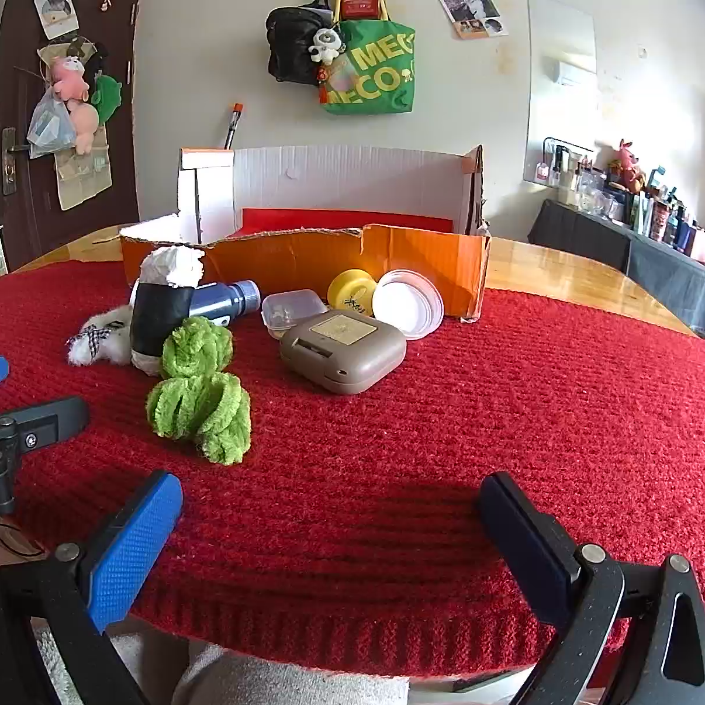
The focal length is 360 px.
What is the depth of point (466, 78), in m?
0.916
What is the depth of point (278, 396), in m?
0.152
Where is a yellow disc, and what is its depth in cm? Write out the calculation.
Pixel: (352, 291)
Edges: (329, 285), (373, 293)
Size in the image = sqrt((373 - 329)^2 + (293 - 285)^2) = 45 px
True size ≈ 2.5 cm
Distance from the camera = focal length * true size / size in the image = 360 * 2.5 / 45 = 20.0 cm
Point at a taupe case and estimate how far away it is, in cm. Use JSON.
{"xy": [343, 351], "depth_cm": 14.7}
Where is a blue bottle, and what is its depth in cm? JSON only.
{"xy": [223, 301], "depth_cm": 19.1}
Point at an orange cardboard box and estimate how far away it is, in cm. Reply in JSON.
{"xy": [308, 258], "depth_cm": 20.5}
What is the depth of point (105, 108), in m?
0.966
